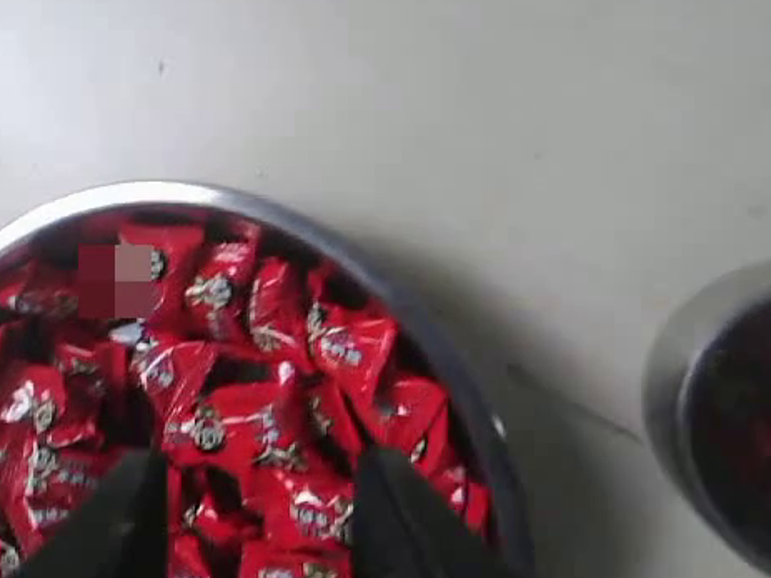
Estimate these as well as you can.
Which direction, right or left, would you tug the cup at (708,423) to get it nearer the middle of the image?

left

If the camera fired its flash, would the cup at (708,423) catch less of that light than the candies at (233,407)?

no

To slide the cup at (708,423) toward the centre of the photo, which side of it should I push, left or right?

right

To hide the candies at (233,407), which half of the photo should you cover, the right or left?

left

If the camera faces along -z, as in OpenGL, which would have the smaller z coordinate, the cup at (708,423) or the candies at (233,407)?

the candies

